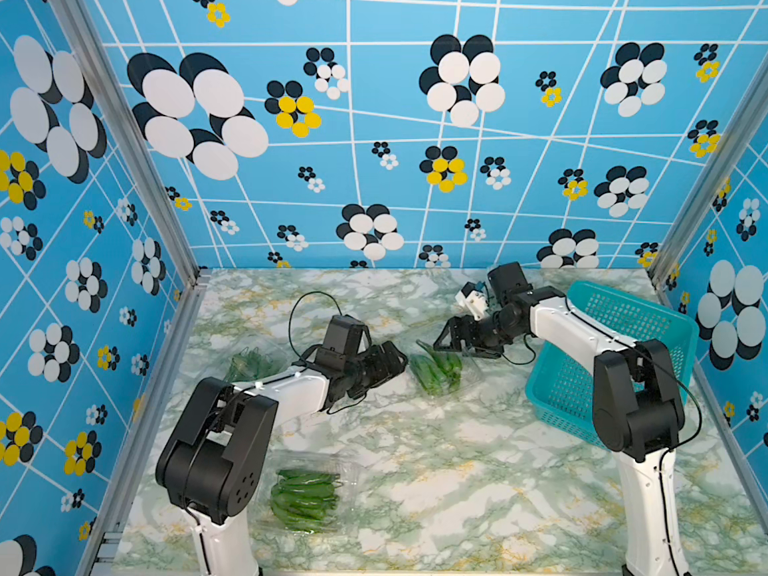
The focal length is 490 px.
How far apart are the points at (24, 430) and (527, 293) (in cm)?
79.9
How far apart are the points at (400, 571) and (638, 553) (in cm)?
36.6
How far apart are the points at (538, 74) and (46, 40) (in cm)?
81.8
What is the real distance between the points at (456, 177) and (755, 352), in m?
0.684
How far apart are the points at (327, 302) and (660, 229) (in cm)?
81.4
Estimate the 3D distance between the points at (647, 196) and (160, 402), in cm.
115.0
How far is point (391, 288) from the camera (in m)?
1.201
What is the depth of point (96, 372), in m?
0.894
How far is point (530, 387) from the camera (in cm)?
90.8
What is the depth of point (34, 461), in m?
0.743
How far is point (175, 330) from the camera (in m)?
1.178
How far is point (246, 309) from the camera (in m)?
1.161
